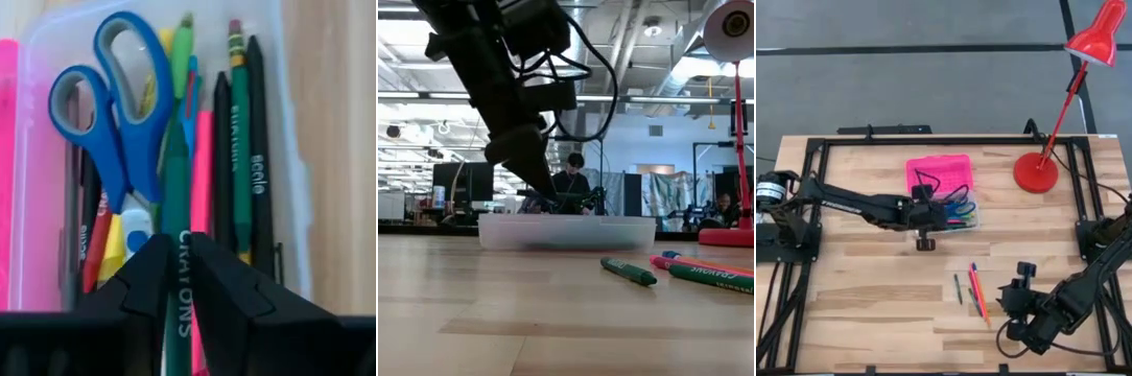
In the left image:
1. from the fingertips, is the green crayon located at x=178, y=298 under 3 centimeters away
Yes.
